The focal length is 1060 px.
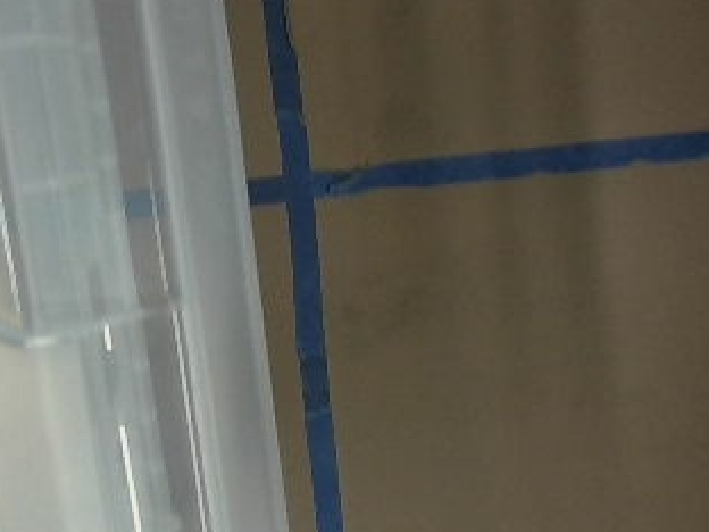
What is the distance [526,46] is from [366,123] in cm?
6.2

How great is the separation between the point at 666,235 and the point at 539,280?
4.8 cm

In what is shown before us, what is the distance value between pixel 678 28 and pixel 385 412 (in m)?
0.17

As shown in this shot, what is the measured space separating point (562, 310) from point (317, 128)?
0.369ft

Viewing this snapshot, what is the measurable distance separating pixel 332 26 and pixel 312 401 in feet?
0.45

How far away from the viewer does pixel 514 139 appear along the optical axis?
1.257 ft

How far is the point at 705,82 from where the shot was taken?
38.4 cm

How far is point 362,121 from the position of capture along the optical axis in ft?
1.24

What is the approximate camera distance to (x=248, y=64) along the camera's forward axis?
372mm

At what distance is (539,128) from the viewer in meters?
0.38

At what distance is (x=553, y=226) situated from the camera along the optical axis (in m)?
0.39

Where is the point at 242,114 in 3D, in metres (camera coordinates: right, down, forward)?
(-0.040, -0.054, 0.375)

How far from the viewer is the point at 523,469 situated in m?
0.41

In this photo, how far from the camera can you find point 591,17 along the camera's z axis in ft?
1.24

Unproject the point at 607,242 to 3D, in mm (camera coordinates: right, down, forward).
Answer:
(92, -9, 392)

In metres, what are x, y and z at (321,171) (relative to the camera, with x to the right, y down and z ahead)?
(-0.012, -0.034, 0.380)

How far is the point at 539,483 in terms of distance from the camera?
0.41 m

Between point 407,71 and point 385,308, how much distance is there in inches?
3.37
